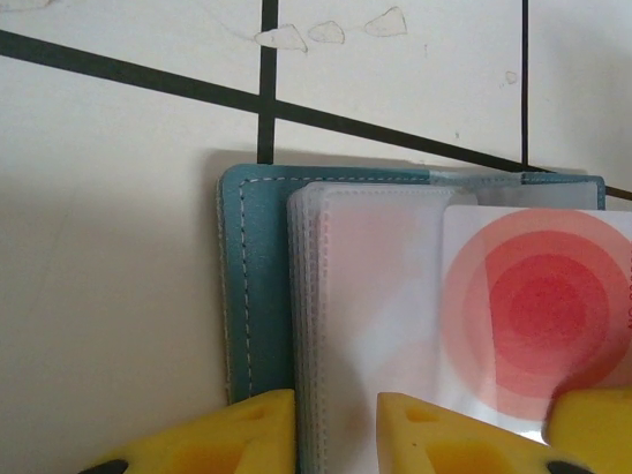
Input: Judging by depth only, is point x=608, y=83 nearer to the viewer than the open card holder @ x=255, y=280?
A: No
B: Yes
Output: A
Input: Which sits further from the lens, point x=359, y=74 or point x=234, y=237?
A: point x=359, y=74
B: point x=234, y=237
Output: A
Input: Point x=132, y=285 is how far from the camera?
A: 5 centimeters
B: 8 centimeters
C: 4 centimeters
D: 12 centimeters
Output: B
